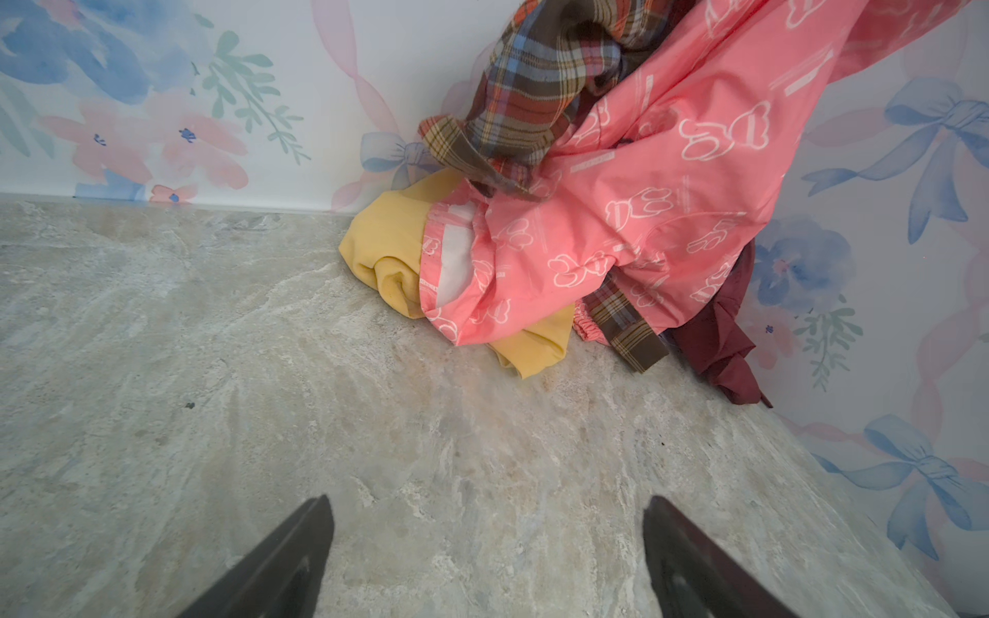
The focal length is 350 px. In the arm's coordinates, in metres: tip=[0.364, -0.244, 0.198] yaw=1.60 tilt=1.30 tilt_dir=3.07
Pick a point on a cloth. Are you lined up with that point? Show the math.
Cloth: pixel (572, 46)
Going straight down, the gripper lands: below the picture
Error right in the picture ≈ 0.038 m
Error up in the picture ≈ 0.272 m
Picture right, in the arm's axes = (cos(yaw), sin(yaw)) = (cos(1.60), sin(1.60)) = (-0.029, 1.000)
Picture up, in the arm's axes = (-sin(yaw), cos(yaw)) = (-1.000, -0.029)
Move = error right · picture right + error up · picture up = 0.038 · (-0.029, 1.000) + 0.272 · (-1.000, -0.029) = (-0.273, 0.030) m
Target = tip + move = (0.364, -0.244) + (-0.273, 0.030) = (0.091, -0.214) m
Distance to move = √((-0.273)² + 0.030²) = 0.275 m
Lined up (within 0.02 m)? 0.275 ≥ 0.02, so no
